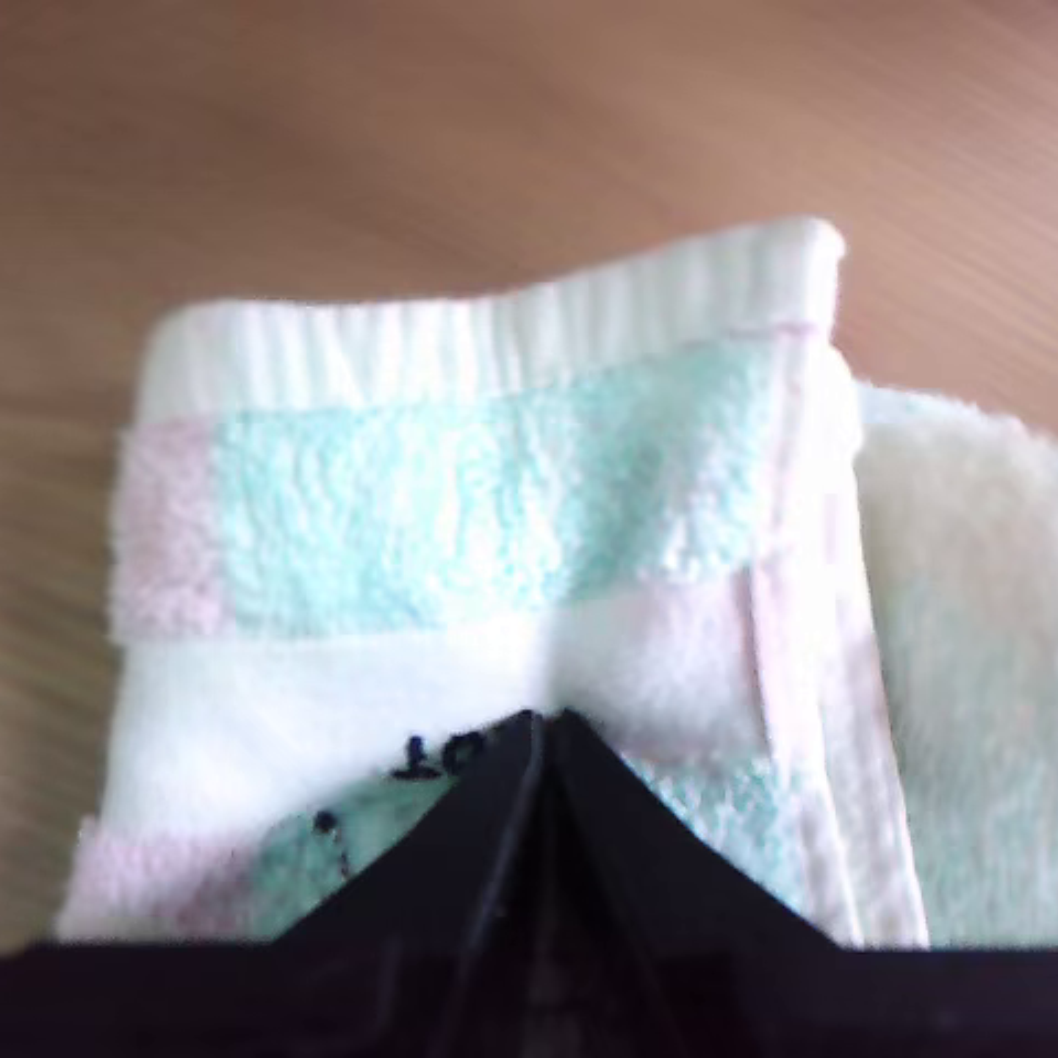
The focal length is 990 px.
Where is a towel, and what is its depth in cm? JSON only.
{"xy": [413, 523], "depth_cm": 13.3}
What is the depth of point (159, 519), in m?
0.135
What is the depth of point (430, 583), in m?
0.132
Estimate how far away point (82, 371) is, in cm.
14.7
